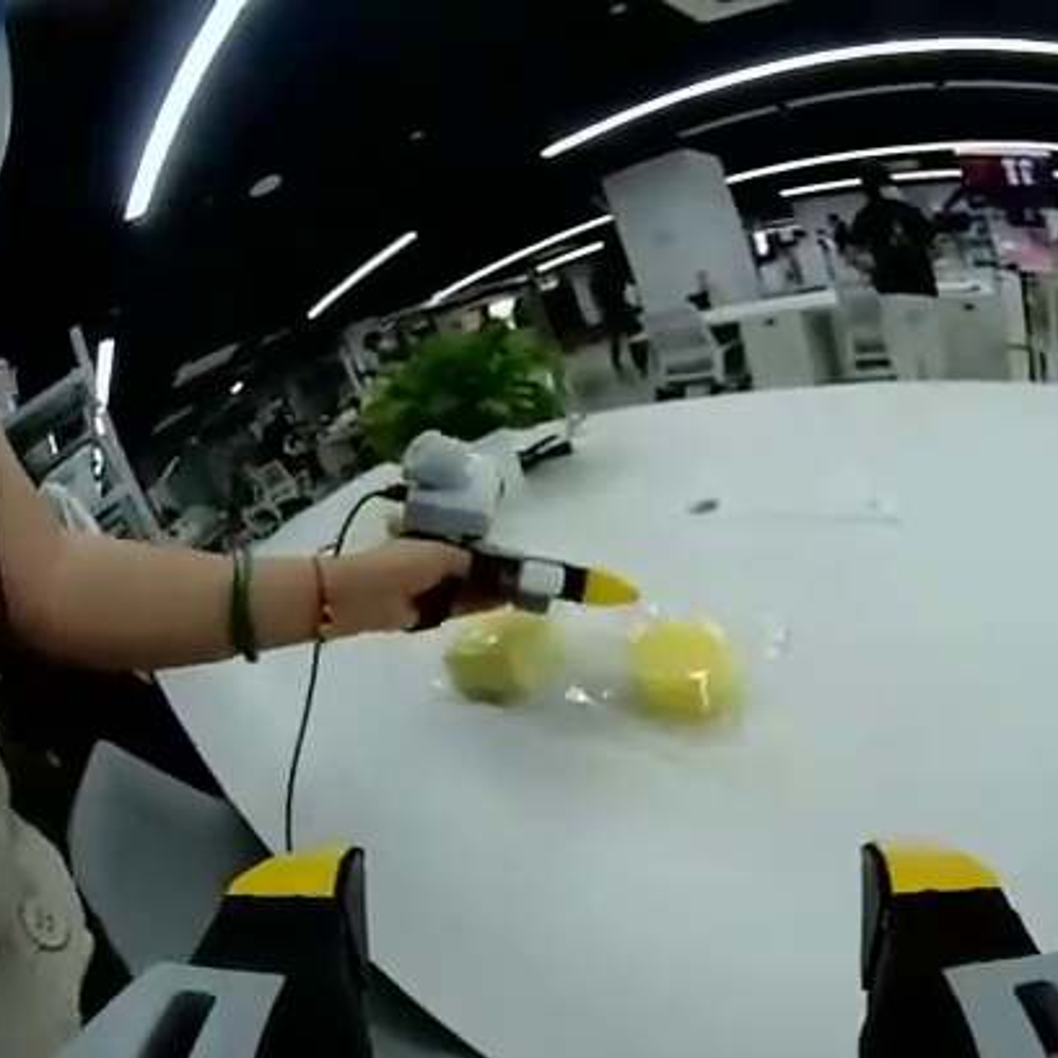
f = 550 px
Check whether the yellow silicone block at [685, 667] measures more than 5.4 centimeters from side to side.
yes
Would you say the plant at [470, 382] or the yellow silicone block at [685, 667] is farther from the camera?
the plant
